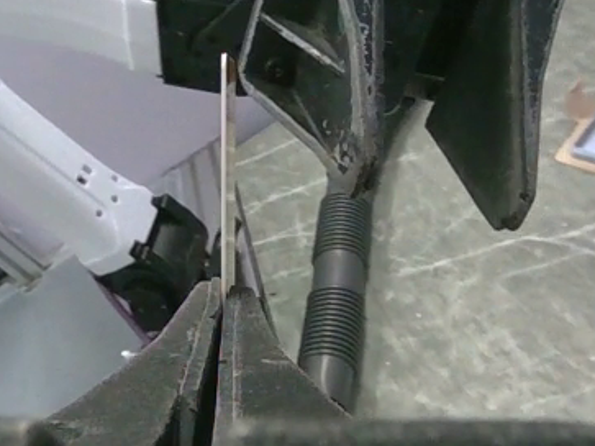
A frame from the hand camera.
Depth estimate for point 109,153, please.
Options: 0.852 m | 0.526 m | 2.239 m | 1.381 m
0.852 m
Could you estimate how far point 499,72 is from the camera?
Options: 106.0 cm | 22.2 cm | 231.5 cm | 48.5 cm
22.2 cm
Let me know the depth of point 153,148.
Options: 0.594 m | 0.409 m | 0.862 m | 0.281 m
0.862 m
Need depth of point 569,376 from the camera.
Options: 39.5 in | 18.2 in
18.2 in
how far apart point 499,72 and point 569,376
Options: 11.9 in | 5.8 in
11.9 in
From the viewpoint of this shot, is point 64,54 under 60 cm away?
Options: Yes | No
No
